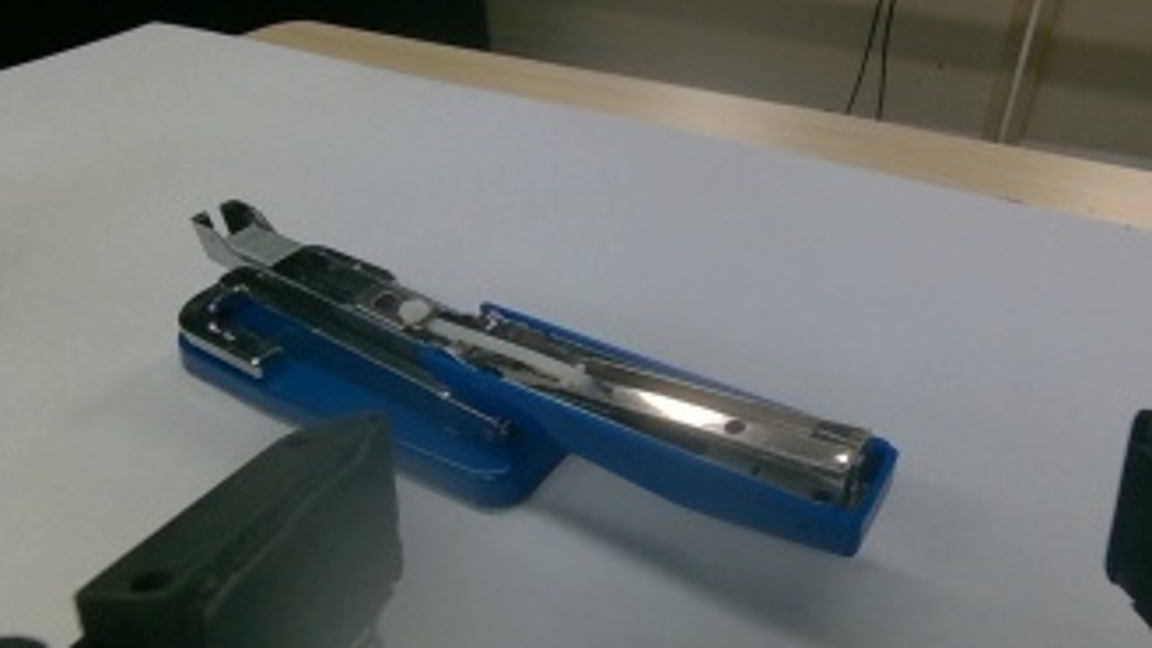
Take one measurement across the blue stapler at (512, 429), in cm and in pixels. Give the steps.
True size ≈ 4.8 cm
Endpoints: (484, 507), (550, 326)
Size in the image = √((550 - 484)² + (507 - 326)²) = 193 px
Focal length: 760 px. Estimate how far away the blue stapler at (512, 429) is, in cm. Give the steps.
Depth = focal length × true size / size in the image = 760 × 4.8 / 193 = 18.9 cm
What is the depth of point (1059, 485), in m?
0.193
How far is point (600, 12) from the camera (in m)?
1.459
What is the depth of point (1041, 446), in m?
0.202
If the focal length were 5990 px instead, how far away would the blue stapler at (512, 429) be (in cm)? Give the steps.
Depth = focal length × true size / size in the image = 5990 × 4.8 / 193 = 149.0 cm
